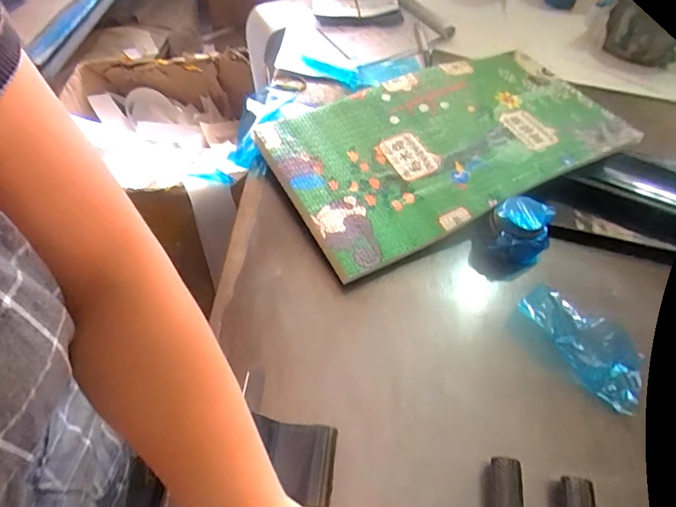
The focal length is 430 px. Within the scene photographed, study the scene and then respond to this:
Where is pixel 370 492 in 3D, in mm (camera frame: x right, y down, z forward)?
(27, 197, 351)

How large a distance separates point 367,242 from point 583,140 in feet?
1.097

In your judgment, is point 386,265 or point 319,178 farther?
point 319,178

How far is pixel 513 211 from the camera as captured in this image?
47.4 cm

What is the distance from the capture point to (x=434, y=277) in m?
0.471

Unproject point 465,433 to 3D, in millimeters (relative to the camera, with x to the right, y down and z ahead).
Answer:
(114, 162, 382)

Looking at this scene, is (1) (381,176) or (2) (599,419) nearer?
(2) (599,419)

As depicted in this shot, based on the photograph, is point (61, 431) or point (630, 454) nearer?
point (61, 431)

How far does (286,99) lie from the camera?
65.5 centimetres

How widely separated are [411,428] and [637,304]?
1.019 ft

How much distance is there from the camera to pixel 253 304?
1.449ft

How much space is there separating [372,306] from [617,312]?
278 millimetres

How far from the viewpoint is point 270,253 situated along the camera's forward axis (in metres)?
0.477

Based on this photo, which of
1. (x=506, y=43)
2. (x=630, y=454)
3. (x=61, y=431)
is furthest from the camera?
(x=506, y=43)

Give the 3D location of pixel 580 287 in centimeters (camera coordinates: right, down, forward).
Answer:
(28.1, 3.9, 49.3)

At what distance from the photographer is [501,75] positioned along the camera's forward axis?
649mm

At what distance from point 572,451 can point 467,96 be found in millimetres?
459

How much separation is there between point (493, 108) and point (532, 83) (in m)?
0.107

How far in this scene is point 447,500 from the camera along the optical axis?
35.4cm

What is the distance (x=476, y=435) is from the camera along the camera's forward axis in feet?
1.253

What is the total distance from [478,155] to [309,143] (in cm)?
21.8

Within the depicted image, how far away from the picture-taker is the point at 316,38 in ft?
2.780

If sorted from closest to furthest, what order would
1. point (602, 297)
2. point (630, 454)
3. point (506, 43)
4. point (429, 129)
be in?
point (630, 454) < point (602, 297) < point (429, 129) < point (506, 43)
